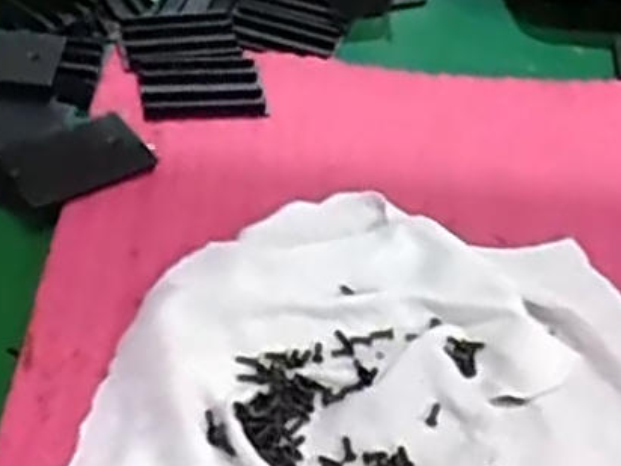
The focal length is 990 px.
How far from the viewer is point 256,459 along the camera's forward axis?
300mm

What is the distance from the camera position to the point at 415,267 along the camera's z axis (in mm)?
363

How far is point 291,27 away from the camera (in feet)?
1.59

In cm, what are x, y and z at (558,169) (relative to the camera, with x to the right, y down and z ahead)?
(10.3, -2.7, 42.3)

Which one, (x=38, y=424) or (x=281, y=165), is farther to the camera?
(x=281, y=165)

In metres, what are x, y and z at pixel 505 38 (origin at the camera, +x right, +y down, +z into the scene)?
(0.100, -0.101, 0.519)

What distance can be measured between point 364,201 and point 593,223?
0.09 meters

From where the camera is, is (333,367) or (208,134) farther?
(208,134)

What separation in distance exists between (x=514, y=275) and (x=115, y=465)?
160 mm

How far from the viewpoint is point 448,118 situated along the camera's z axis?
0.44 metres

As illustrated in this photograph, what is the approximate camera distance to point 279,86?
17.35 inches

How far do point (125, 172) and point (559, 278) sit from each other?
170 mm

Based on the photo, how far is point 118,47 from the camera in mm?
442

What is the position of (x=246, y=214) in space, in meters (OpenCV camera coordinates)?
(-0.025, -0.007, 0.388)

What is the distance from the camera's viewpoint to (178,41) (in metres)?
0.45

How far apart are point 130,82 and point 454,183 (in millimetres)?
145

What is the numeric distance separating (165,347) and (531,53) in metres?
0.28

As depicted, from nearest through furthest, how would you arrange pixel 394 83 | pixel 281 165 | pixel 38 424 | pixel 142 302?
pixel 38 424 < pixel 142 302 < pixel 281 165 < pixel 394 83

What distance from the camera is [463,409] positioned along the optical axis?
1.084ft

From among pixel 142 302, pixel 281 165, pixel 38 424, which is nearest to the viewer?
pixel 38 424

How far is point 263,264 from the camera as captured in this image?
14.04 inches

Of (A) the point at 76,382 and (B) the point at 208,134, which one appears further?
(B) the point at 208,134
